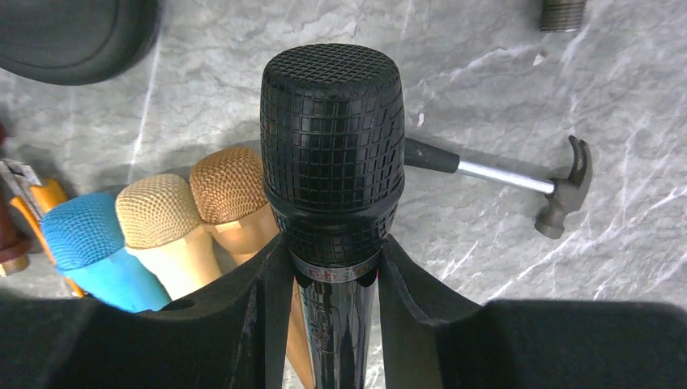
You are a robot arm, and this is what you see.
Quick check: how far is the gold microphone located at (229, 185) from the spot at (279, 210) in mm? ~92mm
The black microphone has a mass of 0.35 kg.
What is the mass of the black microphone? 0.35 kg
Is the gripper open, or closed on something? Closed on an object
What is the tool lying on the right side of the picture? A hammer
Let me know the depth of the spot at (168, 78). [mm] ~202mm
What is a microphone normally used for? It is used to pick up sound so it can be amplified or recorded.
